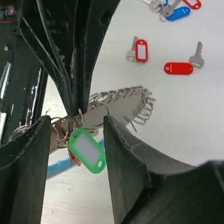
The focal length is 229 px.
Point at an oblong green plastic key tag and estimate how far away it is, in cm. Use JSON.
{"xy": [87, 152], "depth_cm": 18.6}
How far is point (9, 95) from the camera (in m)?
0.41
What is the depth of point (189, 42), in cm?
41.2
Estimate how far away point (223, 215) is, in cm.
3.2
